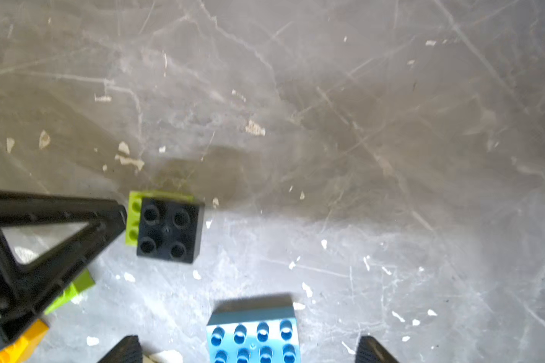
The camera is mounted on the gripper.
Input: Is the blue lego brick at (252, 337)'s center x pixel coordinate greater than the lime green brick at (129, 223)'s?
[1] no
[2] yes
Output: [2] yes
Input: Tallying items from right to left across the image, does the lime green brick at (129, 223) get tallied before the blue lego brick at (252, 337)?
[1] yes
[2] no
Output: [2] no
